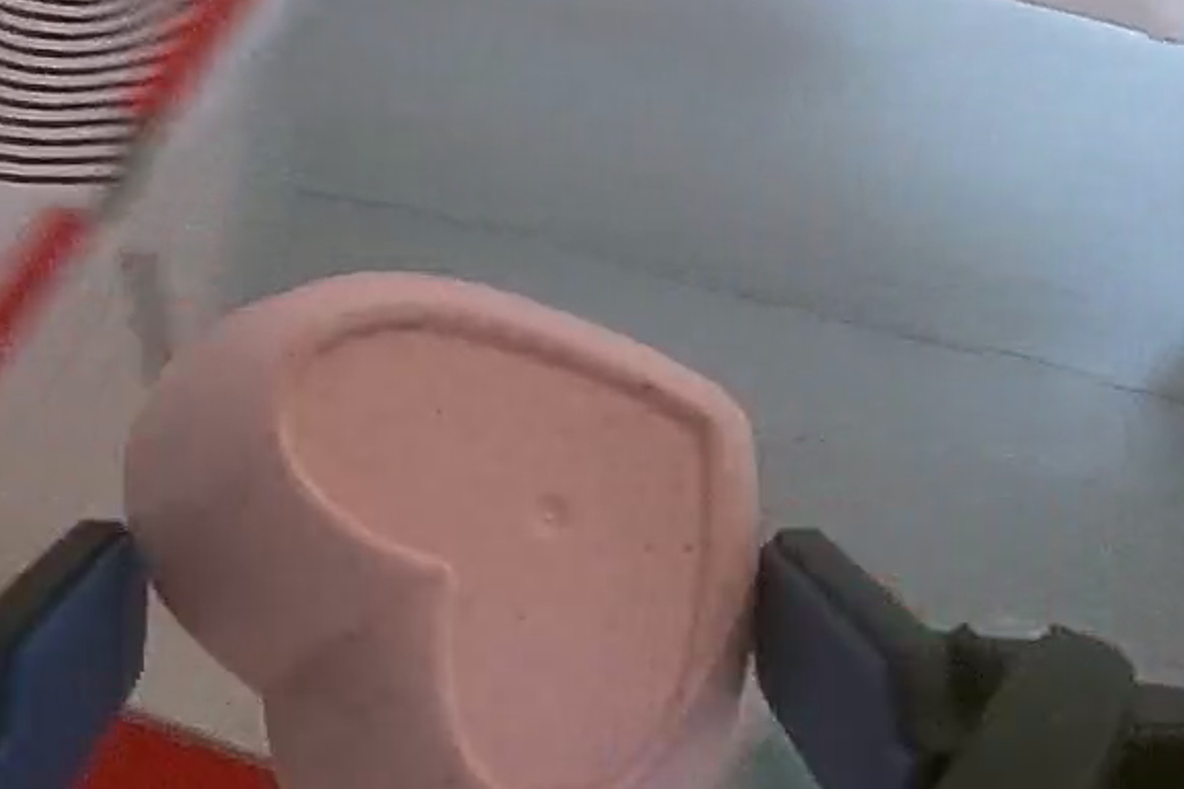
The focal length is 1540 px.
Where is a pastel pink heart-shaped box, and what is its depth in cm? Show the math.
Location: (471, 537)
Edge pixels: (264, 704), (747, 423)
Apparent span = √((747 − 264)² + (704 − 423)²) = 559 px
True span ≈ 5.0 cm
Distance from the camera = focal length × true span ÷ apparent span = 1540 × 5.0 ÷ 559 = 13.8 cm
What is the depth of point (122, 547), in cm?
12.5
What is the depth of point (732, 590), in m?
0.131
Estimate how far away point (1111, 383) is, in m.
0.389
